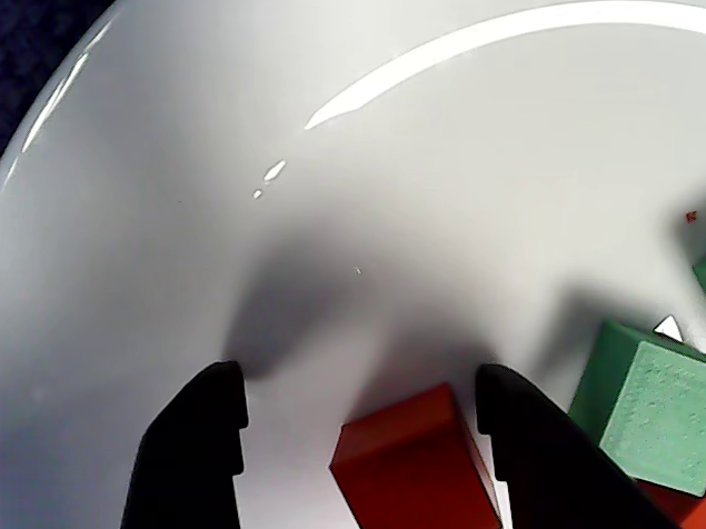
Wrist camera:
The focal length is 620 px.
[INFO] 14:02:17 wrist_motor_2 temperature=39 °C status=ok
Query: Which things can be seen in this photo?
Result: There are red and green blocks, a white plate and two black gripper fingers.
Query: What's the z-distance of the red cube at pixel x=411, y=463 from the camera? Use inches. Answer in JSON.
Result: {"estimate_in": 4}
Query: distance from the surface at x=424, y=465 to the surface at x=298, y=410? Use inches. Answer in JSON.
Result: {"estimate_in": 1}
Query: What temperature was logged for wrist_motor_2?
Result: 39 °C
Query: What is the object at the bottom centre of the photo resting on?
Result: The red block is resting on a shiny white plate.
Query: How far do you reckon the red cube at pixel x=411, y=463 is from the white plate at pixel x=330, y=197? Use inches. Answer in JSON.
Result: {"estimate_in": 2}
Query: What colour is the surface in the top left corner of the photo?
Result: Dark blue
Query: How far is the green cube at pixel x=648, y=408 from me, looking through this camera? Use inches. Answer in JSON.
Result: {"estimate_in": 3}
